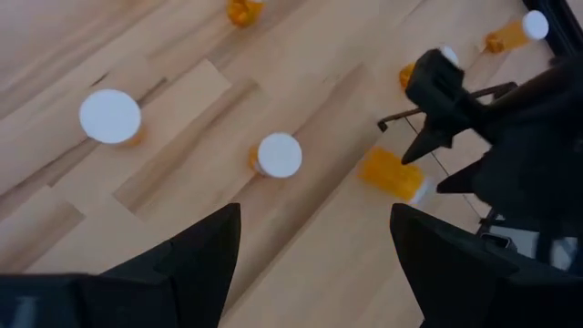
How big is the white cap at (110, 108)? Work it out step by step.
Real size ≈ 4.5 cm
Opposite edges: (110, 89), (110, 143)
Size in pixels = 143 - 89 = 54 px
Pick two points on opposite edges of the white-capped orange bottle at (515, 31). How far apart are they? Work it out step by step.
Real size ≈ 4.1 cm
Opposite edges: (511, 23), (522, 46)
Size in pixels = sqrt((522 - 511)^2 + (46 - 23)^2) = 25 px
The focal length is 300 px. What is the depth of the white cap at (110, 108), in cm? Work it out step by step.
Distance = focal length * real size / size in pixels = 300 * 4.5 / 54 = 25.0 cm
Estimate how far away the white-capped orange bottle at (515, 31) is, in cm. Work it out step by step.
Distance = focal length * real size / size in pixels = 300 * 4.1 / 25 = 49.2 cm
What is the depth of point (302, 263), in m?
0.33
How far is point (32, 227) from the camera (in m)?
0.28
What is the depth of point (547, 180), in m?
0.18
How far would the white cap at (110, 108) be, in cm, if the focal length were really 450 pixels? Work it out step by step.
Distance = focal length * real size / size in pixels = 450 * 4.5 / 54 = 37.5 cm
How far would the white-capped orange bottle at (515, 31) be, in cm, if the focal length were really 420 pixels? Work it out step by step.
Distance = focal length * real size / size in pixels = 420 * 4.1 / 25 = 68.9 cm
